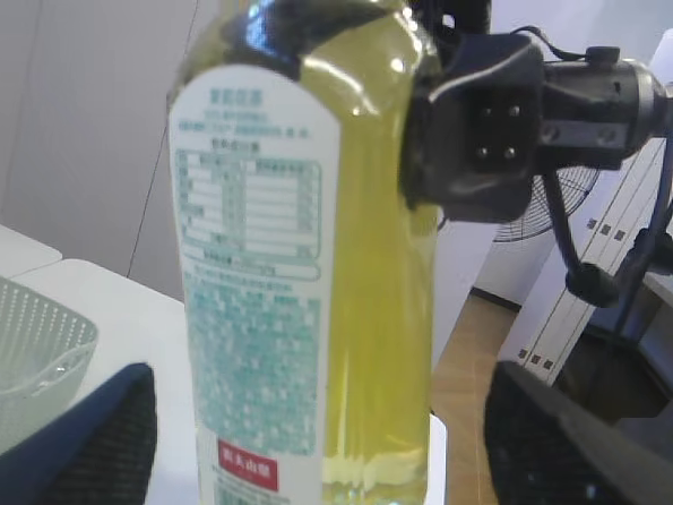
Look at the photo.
Compute the left/right, up/down and forward/back components of the move to the bottle near column 299, row 283, in the hand frame. 0.2 inches to the left, 0.9 inches up, 0.3 inches forward
